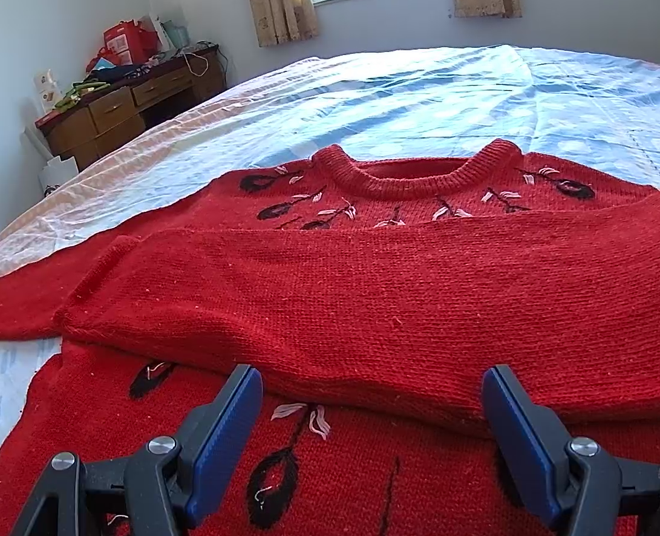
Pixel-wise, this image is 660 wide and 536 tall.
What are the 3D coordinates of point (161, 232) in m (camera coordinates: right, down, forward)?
(-0.125, -0.026, 0.255)

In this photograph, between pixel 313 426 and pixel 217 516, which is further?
pixel 313 426

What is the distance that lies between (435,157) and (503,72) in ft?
1.539

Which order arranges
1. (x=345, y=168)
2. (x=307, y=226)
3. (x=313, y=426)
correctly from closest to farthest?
(x=313, y=426) < (x=307, y=226) < (x=345, y=168)

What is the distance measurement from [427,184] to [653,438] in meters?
0.209

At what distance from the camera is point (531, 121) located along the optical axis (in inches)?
13.05

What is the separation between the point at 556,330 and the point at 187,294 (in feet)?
0.593

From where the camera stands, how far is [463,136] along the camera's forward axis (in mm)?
327

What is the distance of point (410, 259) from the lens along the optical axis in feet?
0.587

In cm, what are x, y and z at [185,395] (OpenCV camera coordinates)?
(-6.4, 5.5, 14.7)

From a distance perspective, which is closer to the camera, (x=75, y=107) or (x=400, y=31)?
(x=75, y=107)

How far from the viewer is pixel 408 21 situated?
173.8cm

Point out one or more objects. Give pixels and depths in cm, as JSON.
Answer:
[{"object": "light blue sheet", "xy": [488, 97], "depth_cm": 42.9}, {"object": "red knitted sweater", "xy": [397, 490], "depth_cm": 9.8}]

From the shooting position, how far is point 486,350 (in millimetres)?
124

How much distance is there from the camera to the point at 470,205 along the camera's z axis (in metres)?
0.221

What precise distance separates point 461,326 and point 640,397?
0.242ft

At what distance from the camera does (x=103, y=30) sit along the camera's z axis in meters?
1.818

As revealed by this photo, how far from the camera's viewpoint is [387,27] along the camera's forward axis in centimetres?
180.5
